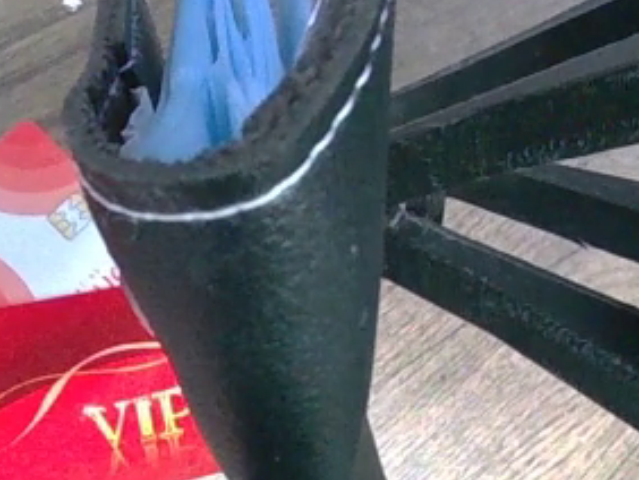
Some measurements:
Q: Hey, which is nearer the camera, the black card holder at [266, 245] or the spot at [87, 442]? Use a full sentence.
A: The black card holder at [266, 245] and the spot at [87, 442] differ in depth, and the closer of them is the black card holder at [266, 245].
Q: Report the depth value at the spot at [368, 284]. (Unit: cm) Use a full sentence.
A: The camera sees the spot at [368, 284] at a depth of 6.8 cm.
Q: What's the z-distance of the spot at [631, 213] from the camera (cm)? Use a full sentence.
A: The distance from the camera to the spot at [631, 213] is 16.3 cm.
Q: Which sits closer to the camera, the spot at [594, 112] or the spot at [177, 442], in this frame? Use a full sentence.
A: Comparing the spot at [594, 112] with the spot at [177, 442], the nearer to the camera is the spot at [594, 112].
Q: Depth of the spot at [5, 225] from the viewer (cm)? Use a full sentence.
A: The z-distance from the camera to the spot at [5, 225] is 22.6 cm.
